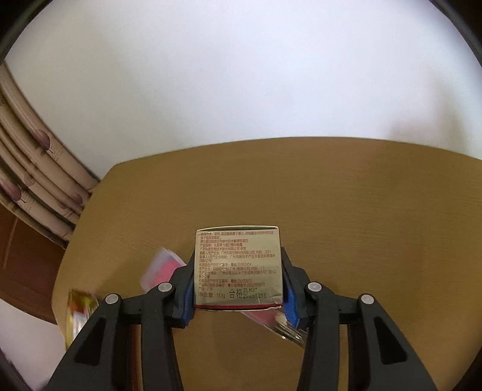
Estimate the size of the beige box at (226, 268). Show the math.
True size ≈ 4.1 cm
Edges: (194, 269), (281, 267)
Apparent size = sqrt((281 - 194)^2 + (269 - 267)^2) = 87 px
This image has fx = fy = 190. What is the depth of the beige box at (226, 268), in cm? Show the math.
Depth = focal length * true size / apparent size = 190 * 4.1 / 87 = 9.0 cm
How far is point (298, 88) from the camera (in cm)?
25.7
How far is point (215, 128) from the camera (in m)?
0.39
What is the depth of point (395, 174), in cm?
19.9
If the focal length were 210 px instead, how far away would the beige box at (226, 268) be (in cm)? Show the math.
Depth = focal length * true size / apparent size = 210 * 4.1 / 87 = 9.9 cm
